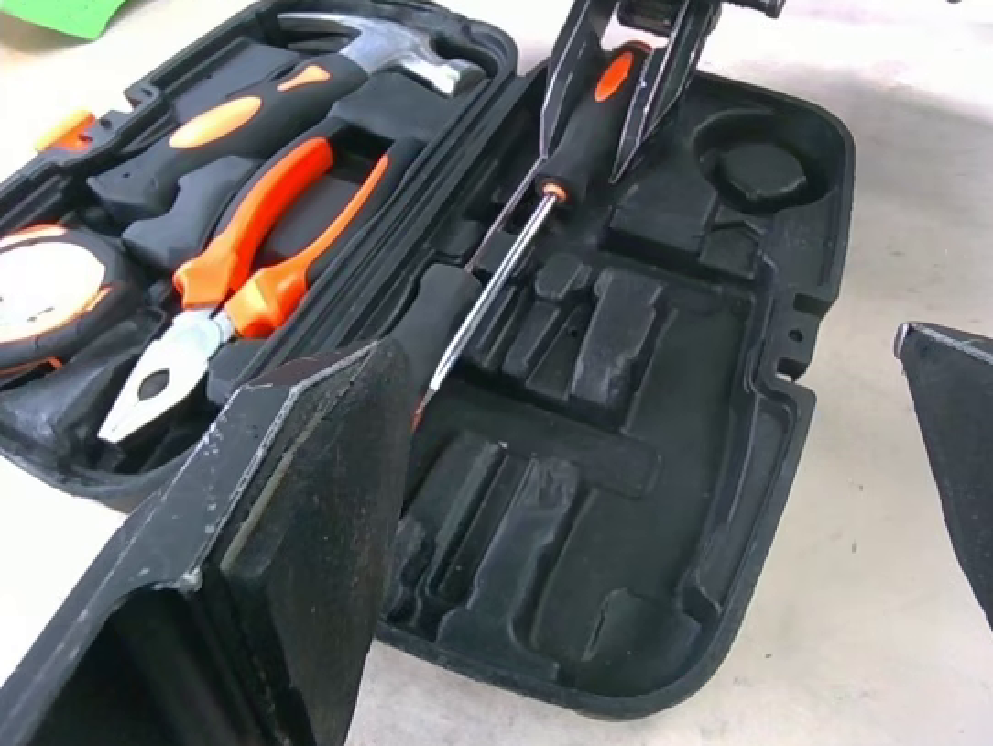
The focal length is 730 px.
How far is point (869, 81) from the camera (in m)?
0.33
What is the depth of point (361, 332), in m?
0.21
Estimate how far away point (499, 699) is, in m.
0.17
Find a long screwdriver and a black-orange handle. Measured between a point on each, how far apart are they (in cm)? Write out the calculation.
Long screwdriver: pixel (585, 153), depth ≈ 24.1 cm
Black-orange handle: pixel (259, 120), depth ≈ 25.5 cm
Offset across the image ≈ 11.6 cm
Depth offset = 25.5 - 24.1 = 1.4 cm
Total distance = sqrt(offset across the image^2 + depth offset^2) = sqrt(11.6^2 + 1.4^2) = 11.7 cm
